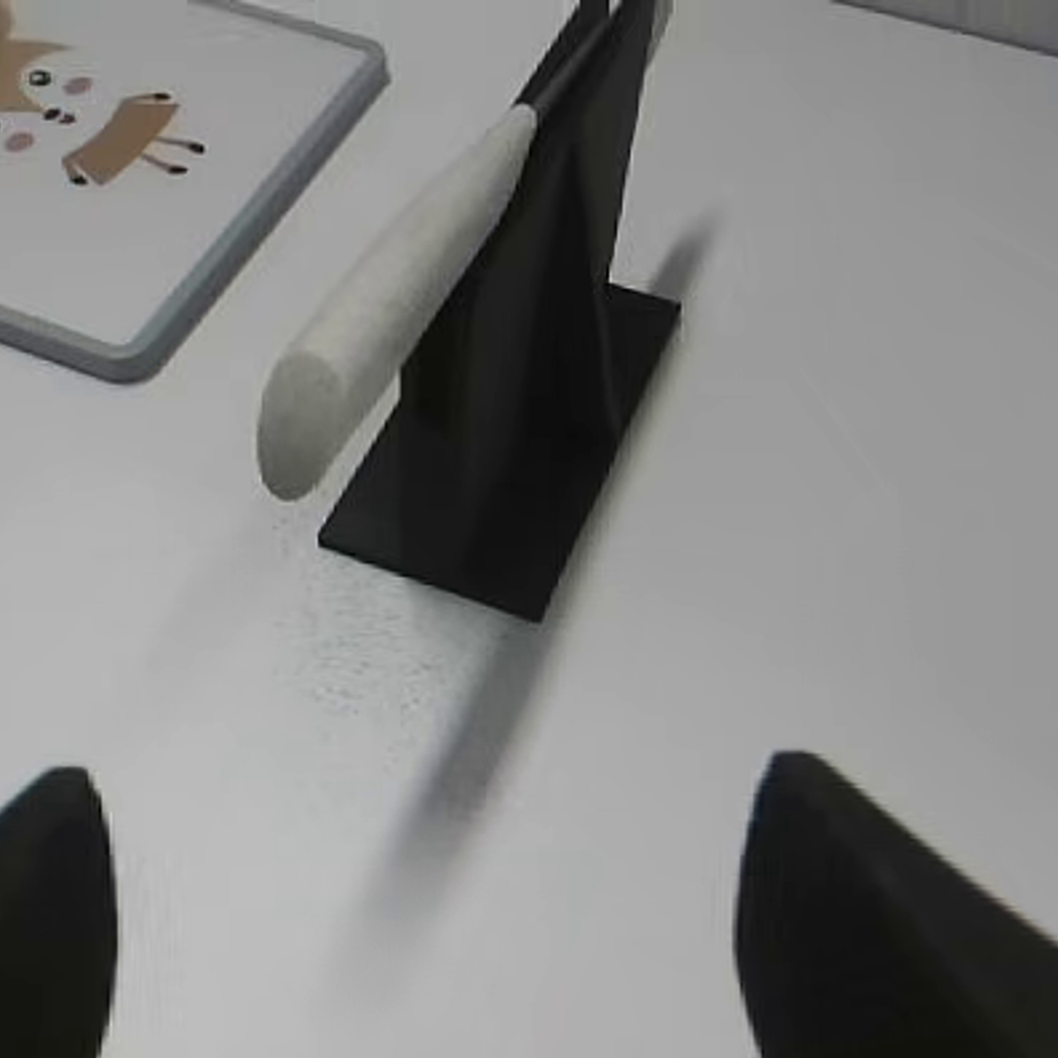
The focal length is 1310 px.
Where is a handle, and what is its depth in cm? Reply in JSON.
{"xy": [391, 287], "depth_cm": 28.6}
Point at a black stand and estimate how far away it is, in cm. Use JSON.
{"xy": [511, 428], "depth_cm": 41.2}
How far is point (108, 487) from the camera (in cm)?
44.3
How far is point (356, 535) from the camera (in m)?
0.43
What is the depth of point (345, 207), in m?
0.53
